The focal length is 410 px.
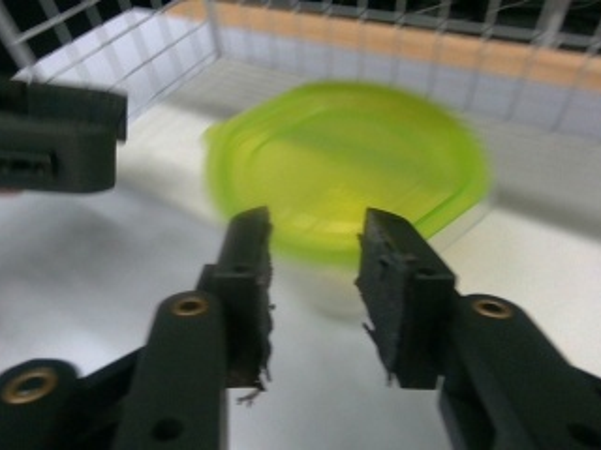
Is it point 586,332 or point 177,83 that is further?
point 177,83

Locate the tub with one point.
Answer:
(346, 169)

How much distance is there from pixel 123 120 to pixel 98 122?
10 millimetres

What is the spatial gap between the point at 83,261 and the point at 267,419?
14.5 centimetres

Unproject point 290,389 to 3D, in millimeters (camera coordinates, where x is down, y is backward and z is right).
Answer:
(72, -178, -5)

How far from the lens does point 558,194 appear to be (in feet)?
0.72

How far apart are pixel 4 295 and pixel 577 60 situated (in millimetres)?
436

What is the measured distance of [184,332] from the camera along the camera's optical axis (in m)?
0.06

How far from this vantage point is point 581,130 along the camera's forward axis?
0.25 meters

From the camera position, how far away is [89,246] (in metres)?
0.24

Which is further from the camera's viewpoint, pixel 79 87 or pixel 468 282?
pixel 468 282

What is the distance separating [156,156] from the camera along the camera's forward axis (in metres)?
0.27

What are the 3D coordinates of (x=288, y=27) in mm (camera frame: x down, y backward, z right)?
(-200, -411, -13)

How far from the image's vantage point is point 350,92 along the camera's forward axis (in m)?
0.19

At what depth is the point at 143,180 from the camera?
0.26 meters

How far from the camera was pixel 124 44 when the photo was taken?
1.401 ft

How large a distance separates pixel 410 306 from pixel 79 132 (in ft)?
0.37

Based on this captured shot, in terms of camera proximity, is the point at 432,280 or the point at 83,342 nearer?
the point at 432,280
